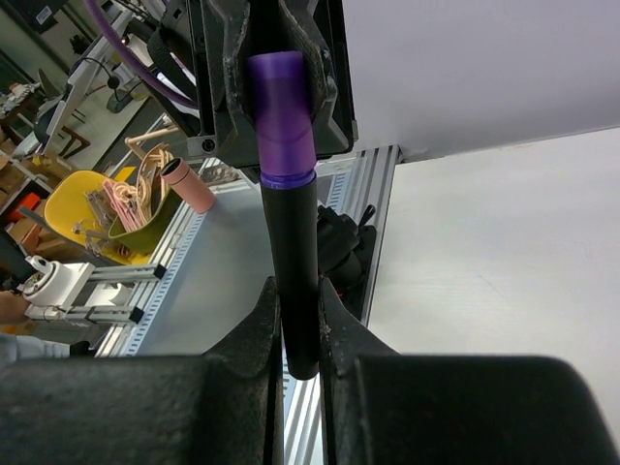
1. the dark purple pen how wide
(in centimetres)
1.5
2. how far away is the dark purple pen from the camera in this shot
(in centimetres)
10.0
